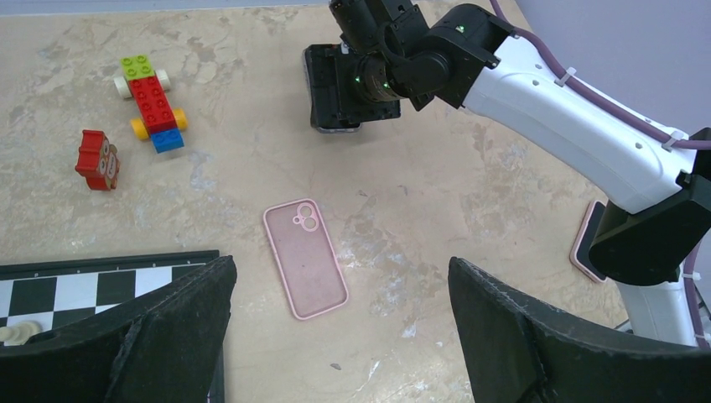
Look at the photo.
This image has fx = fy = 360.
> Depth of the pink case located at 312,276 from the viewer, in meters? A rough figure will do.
~0.47 meters
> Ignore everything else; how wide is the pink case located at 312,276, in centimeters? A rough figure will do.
~7 centimeters
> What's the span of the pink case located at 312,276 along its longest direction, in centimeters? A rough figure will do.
~15 centimeters
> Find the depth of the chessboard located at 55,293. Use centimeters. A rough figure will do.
~36 centimeters
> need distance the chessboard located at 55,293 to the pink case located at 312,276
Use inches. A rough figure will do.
~11 inches
